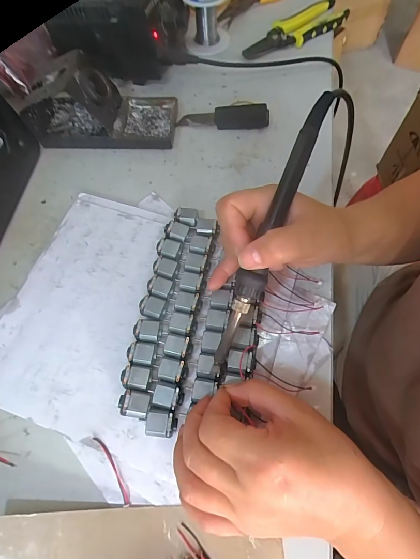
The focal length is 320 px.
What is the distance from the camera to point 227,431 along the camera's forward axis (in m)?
0.185

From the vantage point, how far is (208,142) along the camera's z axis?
369mm

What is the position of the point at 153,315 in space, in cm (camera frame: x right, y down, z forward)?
(-4.9, 3.1, 27.4)

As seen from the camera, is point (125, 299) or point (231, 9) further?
point (231, 9)

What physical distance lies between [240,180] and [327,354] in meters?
0.200

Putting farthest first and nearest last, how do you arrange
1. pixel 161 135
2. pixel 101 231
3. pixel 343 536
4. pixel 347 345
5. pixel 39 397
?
pixel 347 345
pixel 161 135
pixel 101 231
pixel 39 397
pixel 343 536

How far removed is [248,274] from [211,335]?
7.0 cm

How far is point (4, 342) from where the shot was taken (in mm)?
277

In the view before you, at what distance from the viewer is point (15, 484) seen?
0.791 feet

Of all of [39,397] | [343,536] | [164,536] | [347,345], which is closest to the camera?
[343,536]

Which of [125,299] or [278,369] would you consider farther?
[125,299]

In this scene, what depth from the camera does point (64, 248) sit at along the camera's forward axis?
1.046 feet

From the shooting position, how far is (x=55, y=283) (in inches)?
11.94

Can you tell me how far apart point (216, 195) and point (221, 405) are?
0.708 feet

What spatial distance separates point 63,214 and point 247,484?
12.16 inches

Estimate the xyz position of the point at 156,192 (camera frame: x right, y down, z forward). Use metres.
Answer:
(-0.058, -0.095, 0.345)

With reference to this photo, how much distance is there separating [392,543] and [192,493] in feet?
0.384

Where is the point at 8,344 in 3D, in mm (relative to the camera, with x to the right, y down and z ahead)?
(-177, 57, 277)

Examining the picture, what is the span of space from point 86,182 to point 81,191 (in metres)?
0.014

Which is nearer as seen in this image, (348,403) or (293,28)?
(348,403)

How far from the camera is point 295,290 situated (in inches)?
11.44

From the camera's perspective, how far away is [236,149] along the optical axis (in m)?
0.363

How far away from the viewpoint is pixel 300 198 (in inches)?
8.60
